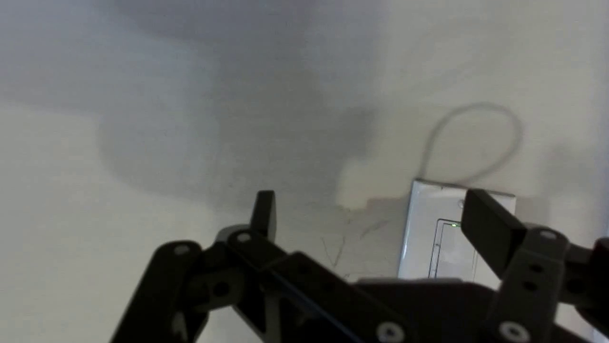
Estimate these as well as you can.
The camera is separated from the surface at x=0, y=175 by fifteen inches.
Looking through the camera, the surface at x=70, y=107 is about fourteen inches away.
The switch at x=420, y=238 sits eleven inches from the camera.
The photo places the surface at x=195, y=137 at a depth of thirteen inches.
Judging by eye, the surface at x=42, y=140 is fifteen inches from the camera.
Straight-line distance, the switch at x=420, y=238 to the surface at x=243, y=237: eight inches.
